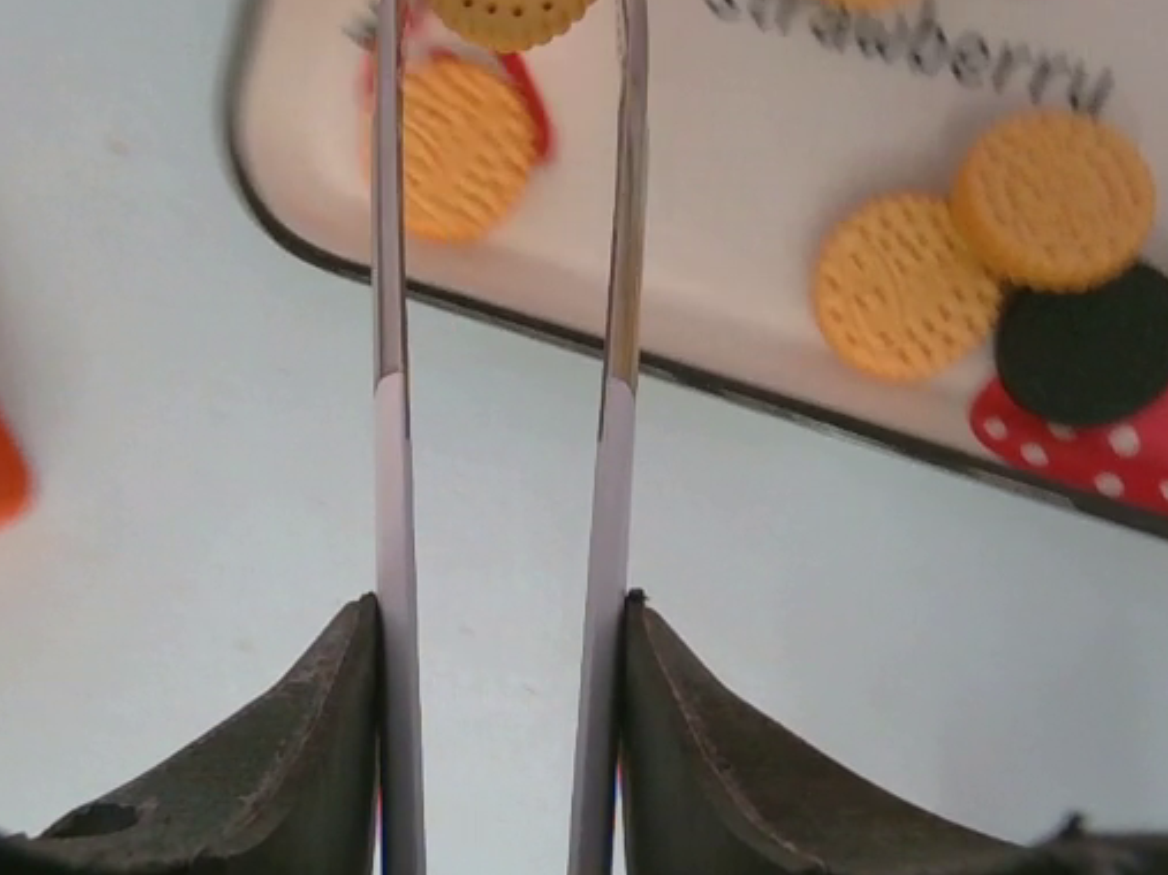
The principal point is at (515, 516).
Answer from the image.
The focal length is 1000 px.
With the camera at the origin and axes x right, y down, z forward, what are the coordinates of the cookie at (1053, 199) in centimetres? [13.4, -7.9, 24.5]
